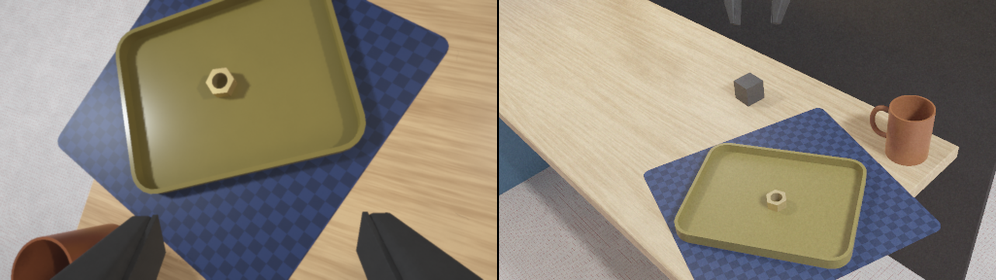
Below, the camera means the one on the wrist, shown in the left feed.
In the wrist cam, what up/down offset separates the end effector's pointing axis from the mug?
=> Moving 0.203m down aligns it.
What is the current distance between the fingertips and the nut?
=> It measures 0.304m.
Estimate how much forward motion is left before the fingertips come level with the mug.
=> Approximately 0.172m.
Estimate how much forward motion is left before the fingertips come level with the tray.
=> 0.275m along the approach axis.
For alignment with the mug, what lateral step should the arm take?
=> About 0.241m to the left.
